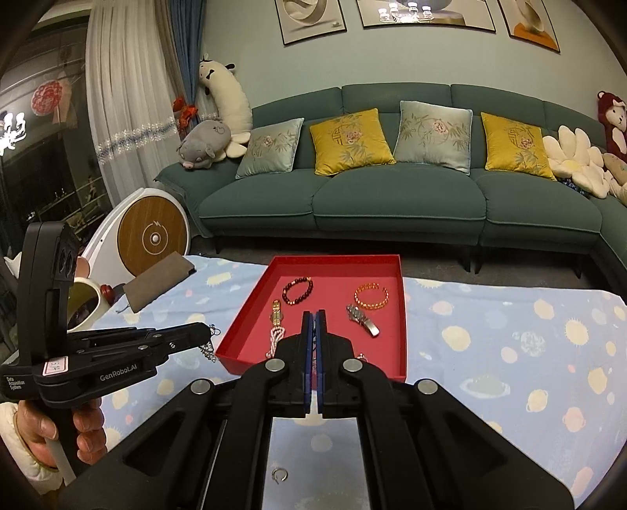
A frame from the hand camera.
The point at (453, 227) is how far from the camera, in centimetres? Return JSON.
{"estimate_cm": 78.1}
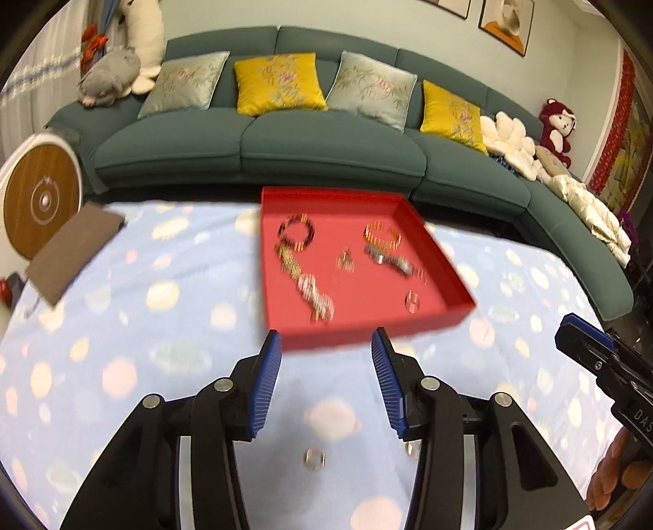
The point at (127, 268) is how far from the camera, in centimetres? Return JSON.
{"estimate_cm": 26.9}
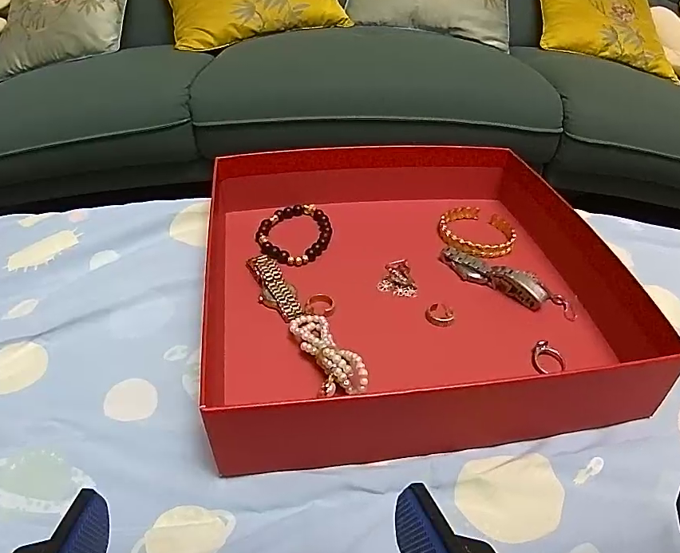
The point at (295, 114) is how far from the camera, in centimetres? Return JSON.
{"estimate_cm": 83.6}
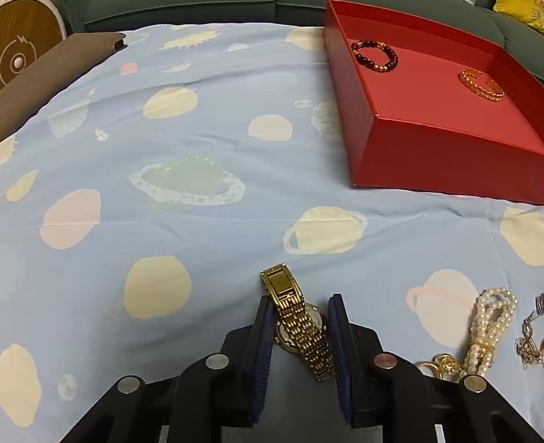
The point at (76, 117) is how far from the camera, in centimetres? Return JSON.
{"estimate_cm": 20.8}
